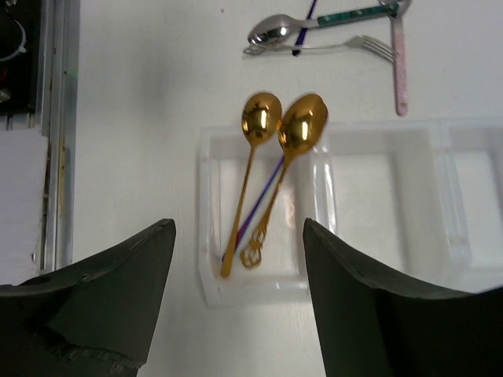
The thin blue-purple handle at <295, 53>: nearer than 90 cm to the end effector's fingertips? yes
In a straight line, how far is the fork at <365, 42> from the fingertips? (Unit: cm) 38.3 cm
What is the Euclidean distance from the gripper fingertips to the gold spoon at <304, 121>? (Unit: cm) 18.4 cm
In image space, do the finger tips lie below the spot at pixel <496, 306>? no
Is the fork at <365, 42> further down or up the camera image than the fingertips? up
